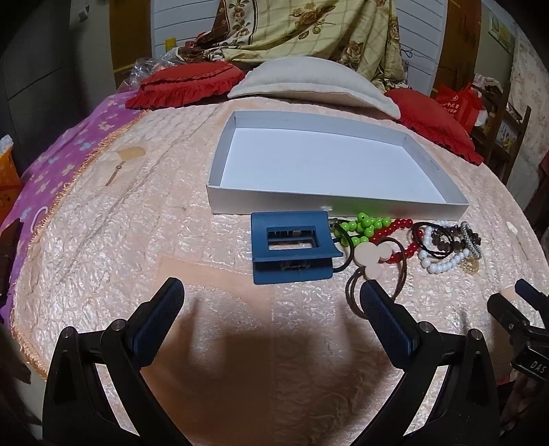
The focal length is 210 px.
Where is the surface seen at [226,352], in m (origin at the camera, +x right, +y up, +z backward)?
(-0.030, -0.084, -0.118)

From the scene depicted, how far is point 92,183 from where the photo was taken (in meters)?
0.23

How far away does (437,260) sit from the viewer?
0.577 ft

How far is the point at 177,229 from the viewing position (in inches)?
7.19

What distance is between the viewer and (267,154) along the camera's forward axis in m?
0.28

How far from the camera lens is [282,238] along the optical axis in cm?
17.3

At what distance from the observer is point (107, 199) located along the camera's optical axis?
0.20 metres

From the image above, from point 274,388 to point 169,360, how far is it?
71 mm

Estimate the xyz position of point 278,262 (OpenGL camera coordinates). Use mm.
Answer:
(5, -28, -155)

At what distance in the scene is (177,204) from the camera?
0.20 meters

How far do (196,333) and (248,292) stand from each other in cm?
4.9

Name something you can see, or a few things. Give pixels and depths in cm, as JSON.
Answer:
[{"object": "cream pillow", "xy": [309, 79], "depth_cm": 41.2}, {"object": "pink quilted bed cover", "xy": [103, 240], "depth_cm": 15.9}]

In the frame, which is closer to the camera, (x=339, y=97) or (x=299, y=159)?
(x=299, y=159)

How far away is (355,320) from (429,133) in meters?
0.58

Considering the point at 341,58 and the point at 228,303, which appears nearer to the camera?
the point at 228,303

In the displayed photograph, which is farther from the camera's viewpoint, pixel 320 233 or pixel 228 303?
pixel 320 233

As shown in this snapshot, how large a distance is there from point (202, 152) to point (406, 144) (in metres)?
0.37

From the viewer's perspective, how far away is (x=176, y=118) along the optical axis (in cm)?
36.8
